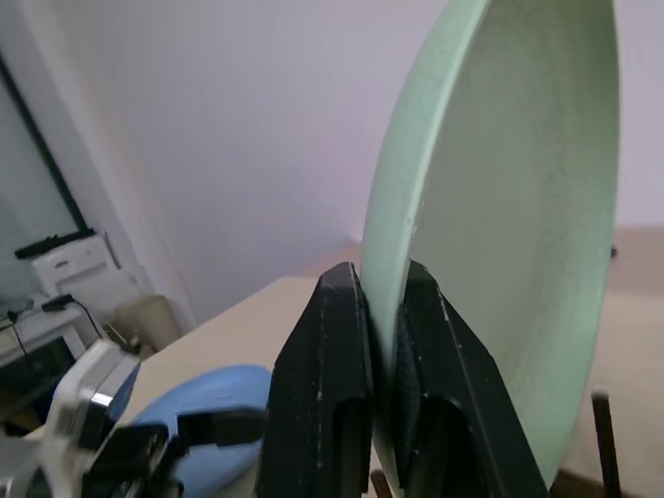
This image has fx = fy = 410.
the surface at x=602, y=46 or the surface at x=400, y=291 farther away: the surface at x=602, y=46
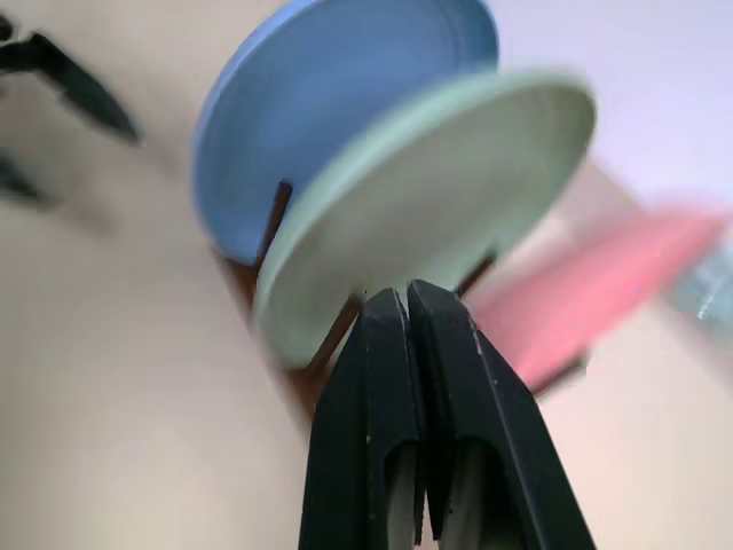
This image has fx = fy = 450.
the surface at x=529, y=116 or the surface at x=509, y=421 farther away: the surface at x=529, y=116
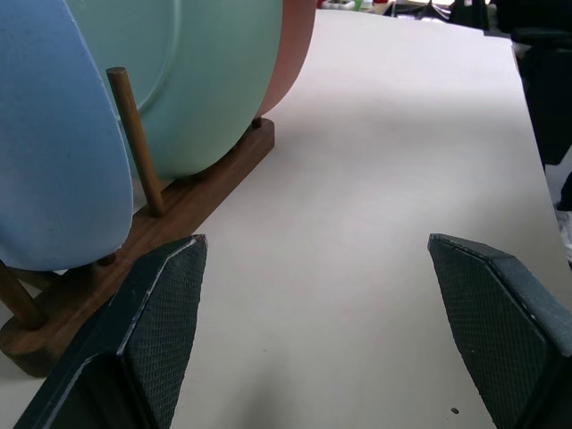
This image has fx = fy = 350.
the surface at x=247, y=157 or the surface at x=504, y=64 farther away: the surface at x=504, y=64
